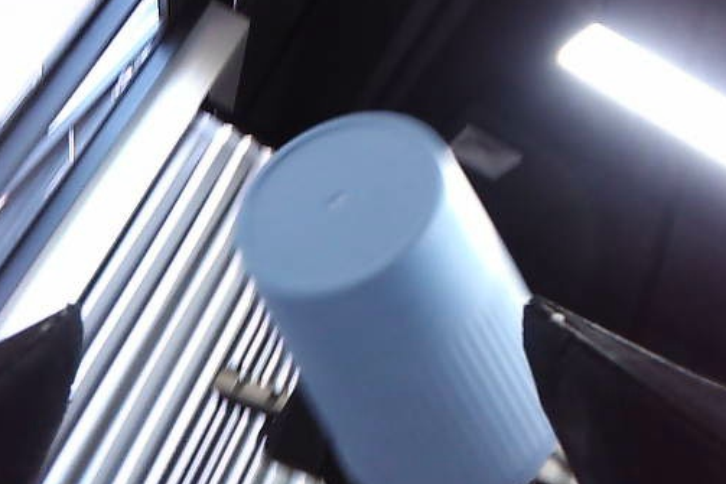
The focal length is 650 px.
What distance along the pointing axis separates the jaws from the pale blue cup at (390, 283) (inches)? Use a full sentence.
Answer:
Along the tool axis, the pale blue cup at (390, 283) sits beyond the tool tip by 0.9 inches.
What's the horizontal offset of the pale blue cup at (390, 283) from the tool tip in this view (inches)? Use a full sentence.
Answer:
Taken left-right from the claw, the pale blue cup at (390, 283) is located 0.8 inches right.
